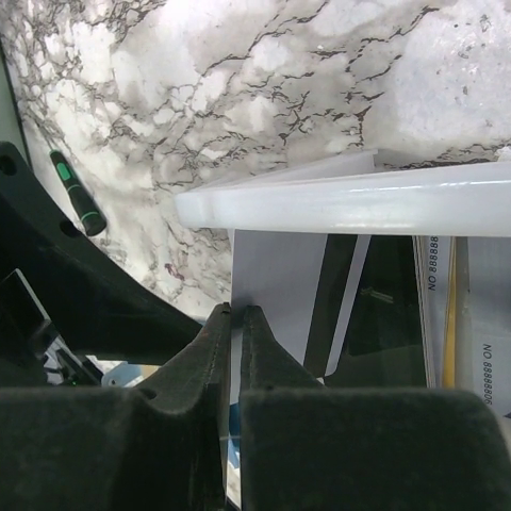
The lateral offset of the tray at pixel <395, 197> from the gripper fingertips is 28 mm to the right.
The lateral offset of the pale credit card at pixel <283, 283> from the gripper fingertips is 14 mm to the right.
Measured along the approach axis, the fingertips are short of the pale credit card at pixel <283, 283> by 5 mm.
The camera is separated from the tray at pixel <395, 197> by 69 mm.
